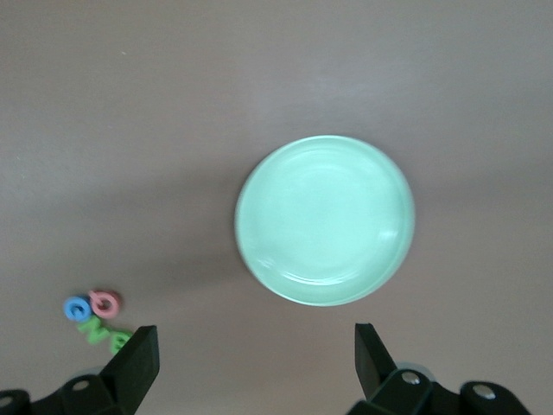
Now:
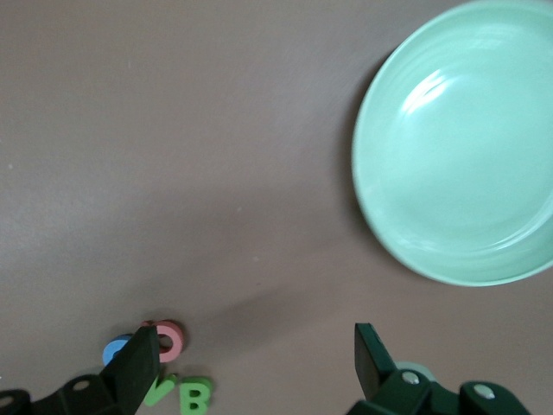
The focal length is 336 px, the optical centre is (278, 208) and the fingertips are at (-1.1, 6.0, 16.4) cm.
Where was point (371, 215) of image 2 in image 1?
[241, 245]
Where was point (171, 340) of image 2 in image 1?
[111, 304]
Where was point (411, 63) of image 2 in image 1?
[292, 156]
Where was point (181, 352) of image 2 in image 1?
[117, 313]
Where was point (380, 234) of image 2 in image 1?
[244, 256]
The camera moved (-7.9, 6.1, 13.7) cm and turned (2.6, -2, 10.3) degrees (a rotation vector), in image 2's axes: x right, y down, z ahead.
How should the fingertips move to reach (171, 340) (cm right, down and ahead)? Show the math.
Match in image 1: (111, 304)
Lens distortion: small, but there's too little parallax to triangulate reliably
Depth ≈ 27.7 cm
Right of the camera = (x − centre x) × depth / focal length = (171 − 278) × 27.7 / 336 = -8.8 cm
Down from the camera = (y − centre y) × depth / focal length = (340 − 208) × 27.7 / 336 = 10.9 cm
Offset = (right, down, depth) − fingertips = (-8.8, 10.9, 27.7) − (-1.1, 6.0, 16.4) = (-7.7, 4.9, 11.3) cm
Is that point where the fingertips would close? no
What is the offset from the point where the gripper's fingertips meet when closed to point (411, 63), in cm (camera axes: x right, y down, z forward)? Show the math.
Match in image 1: (292, 156)
Lens distortion: small
Without the rotation = (292, 156) rotated by (-2.6, 2, -10.3) degrees = (295, 169)
Disparity in x = 295 − 411 = -116 px
Pixels from centre = 295 − 278 = 17 px
Depth = (focal length × move right − pixels from centre × move ahead) / disparity = (336 × (-7.9) − 17 × 13.7) / (-116) = (-2654.4 − 232.9) / (-116) = -2887.3 / (-116) = 24.9 cm
Right of the camera ≈ 9.9 cm
Down from the camera ≈ -10.9 cm
Offset = (right, down, depth) − fingertips = (9.9, -10.9, 24.9) − (-1.1, 6.0, 16.4) = (11.0, -16.9, 8.5) cm
Is that point where the fingertips would close? no
